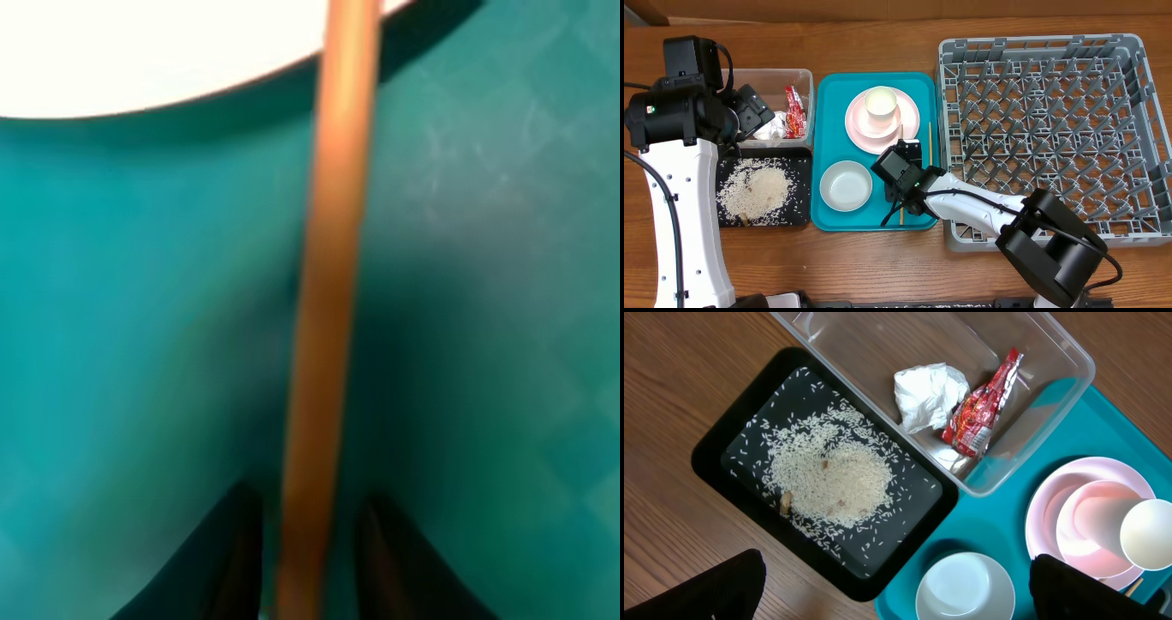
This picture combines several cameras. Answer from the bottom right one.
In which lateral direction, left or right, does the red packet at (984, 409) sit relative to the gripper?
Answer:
right
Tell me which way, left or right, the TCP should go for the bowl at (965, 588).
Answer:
right
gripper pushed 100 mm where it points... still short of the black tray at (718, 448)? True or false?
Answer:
True
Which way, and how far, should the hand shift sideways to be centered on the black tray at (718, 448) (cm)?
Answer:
22.1 to the left
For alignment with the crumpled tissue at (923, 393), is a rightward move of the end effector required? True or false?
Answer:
True
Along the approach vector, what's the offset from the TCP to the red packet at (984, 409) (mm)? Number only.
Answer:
264
